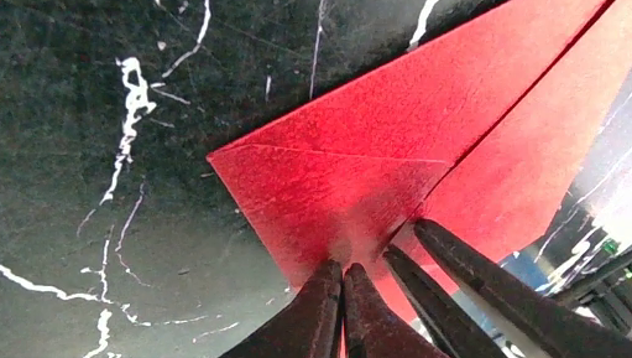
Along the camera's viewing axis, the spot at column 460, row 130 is 12.3 cm out.
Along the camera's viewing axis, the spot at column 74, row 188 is 8.2 cm out.
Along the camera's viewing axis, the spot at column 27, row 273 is 9.1 cm out.
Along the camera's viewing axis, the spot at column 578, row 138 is 16.4 cm out.
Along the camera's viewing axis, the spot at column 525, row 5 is 9.9 cm out.
